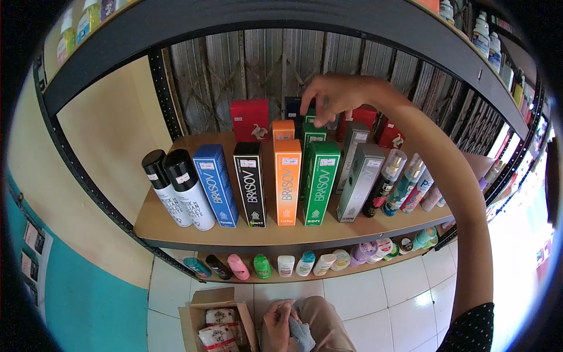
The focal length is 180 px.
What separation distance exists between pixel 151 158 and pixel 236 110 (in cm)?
28.2

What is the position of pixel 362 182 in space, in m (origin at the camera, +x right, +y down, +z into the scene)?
(0.130, 0.000, 0.274)

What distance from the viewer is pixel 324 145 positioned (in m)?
0.239

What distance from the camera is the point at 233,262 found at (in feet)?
1.691

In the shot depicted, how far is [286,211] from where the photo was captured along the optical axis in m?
0.323

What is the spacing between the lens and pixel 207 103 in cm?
66.1

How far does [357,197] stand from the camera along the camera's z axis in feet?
0.987

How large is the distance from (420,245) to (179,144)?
1.116 meters

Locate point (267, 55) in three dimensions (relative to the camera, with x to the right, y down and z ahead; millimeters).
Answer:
(-62, -531, 617)

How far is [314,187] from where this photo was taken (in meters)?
0.280

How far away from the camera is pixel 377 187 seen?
0.323 m

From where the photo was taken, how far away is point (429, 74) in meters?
0.508

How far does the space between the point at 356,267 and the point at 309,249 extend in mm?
295

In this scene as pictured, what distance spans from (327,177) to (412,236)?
72.6 cm

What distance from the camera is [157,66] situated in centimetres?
35.0

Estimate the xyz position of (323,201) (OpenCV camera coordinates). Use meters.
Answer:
(0.070, 0.034, 0.309)

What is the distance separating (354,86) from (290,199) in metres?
0.200

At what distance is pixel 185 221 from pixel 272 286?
0.541m
